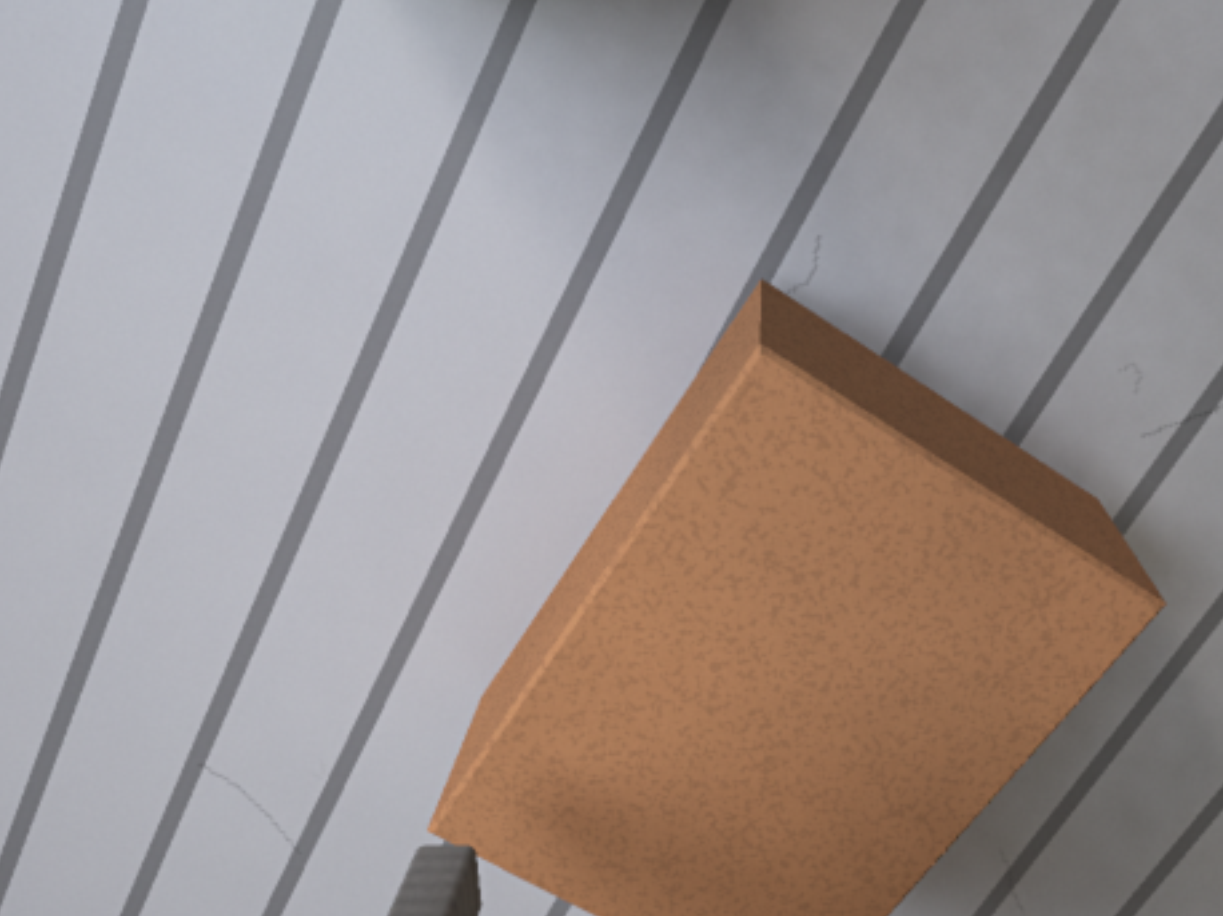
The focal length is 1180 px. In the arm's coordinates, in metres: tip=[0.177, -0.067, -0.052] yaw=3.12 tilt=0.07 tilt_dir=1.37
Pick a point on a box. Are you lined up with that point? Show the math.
Box: at (791, 660)
Where the gripper would land: (883, 747)
Gap right in the picture ≈ -0.012 m
Gap up in the picture ≈ 0.014 m
Picture right, in the arm's axes = (cos(yaw), sin(yaw)) = (cos(3.12), sin(3.12)) = (-1.000, 0.022)
Picture up, in the arm's axes = (-sin(yaw), cos(yaw)) = (-0.022, -1.000)
Move = gap right · picture right + gap up · picture up = -0.012 · (-1.000, 0.022) + 0.014 · (-0.022, -1.000) = (0.012, -0.014) m
Target = tip + move = (0.177, -0.067) + (0.012, -0.014) = (0.189, -0.081) m
Length of the move = √(0.012² + (-0.014)²) = 0.018 m
Lined up (within 0.02 m)? 0.018 < 0.02, so yes
